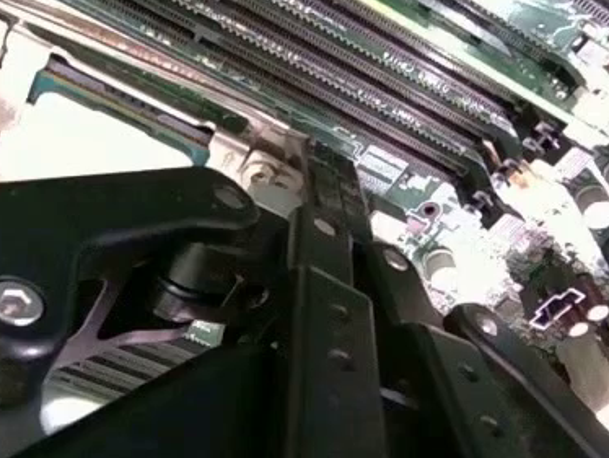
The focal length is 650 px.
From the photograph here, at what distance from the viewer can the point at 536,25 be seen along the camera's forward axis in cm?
13.9

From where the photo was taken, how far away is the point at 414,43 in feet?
0.453

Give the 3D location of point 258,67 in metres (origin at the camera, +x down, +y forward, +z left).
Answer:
(-0.035, 0.141, 0.010)

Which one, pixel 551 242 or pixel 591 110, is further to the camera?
pixel 551 242

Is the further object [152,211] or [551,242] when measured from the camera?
[551,242]

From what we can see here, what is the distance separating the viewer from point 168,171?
11.6cm

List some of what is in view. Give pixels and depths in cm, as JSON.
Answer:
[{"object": "cpu", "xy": [92, 137], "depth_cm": 14.5}]

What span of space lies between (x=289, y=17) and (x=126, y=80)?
0.039 m

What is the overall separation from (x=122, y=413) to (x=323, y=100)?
96 mm

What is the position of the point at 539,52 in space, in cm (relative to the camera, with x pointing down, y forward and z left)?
(-3.7, 13.8, -4.9)

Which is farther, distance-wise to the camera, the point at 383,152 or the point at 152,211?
the point at 383,152

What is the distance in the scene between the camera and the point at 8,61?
134mm

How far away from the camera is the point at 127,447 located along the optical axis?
65mm

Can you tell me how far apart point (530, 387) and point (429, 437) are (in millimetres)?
32

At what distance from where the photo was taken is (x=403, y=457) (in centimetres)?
8.4

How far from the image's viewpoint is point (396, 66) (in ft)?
0.473

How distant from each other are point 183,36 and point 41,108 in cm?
3.6

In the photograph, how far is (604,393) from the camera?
17.8 centimetres
